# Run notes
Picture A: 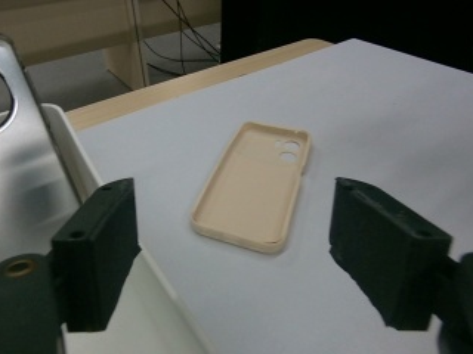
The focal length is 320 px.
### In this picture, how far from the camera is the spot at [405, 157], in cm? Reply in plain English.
The depth is 35.9 centimeters.

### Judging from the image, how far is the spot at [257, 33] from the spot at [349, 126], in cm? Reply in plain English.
Looks like 124.0 centimeters.

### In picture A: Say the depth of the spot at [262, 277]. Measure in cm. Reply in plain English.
The depth is 24.0 centimeters.

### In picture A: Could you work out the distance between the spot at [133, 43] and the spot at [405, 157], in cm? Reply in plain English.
Best guess: 156.4 centimeters.

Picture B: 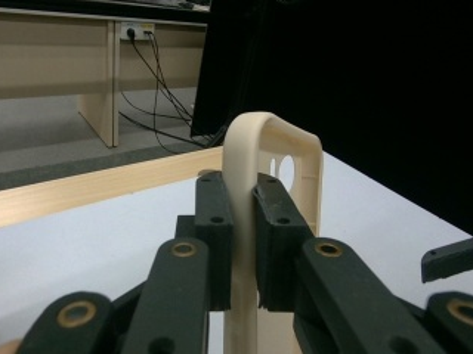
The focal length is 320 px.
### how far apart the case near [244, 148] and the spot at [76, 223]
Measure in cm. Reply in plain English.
That's roughly 31.7 centimeters.

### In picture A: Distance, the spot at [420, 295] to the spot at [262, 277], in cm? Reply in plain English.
About 17.3 centimeters, straight-line.

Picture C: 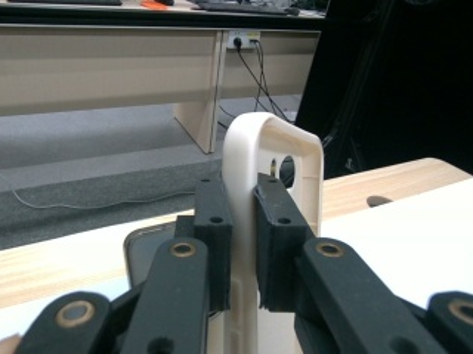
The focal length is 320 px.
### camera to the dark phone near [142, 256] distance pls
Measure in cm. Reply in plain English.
Depth: 16.5 centimeters.

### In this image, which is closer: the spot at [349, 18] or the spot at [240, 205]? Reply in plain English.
The spot at [240, 205] is nearer the lens.

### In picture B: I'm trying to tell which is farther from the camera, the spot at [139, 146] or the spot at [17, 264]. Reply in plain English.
The spot at [139, 146] sits farther back.

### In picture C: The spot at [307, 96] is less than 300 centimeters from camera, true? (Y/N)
Y

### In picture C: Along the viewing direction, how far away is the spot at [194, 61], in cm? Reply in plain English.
Estimated at 151.3 centimeters.

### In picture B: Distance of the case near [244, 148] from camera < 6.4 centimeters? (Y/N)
N

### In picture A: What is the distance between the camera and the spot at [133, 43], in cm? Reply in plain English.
About 159.0 centimeters from the camera.

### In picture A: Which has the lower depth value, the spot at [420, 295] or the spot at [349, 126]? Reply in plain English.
Going with the spot at [420, 295].

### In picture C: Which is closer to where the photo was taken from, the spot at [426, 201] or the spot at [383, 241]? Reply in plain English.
The spot at [383, 241] is the nearer one.

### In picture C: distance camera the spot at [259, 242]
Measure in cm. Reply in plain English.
It's roughly 9.1 centimeters from the lens.

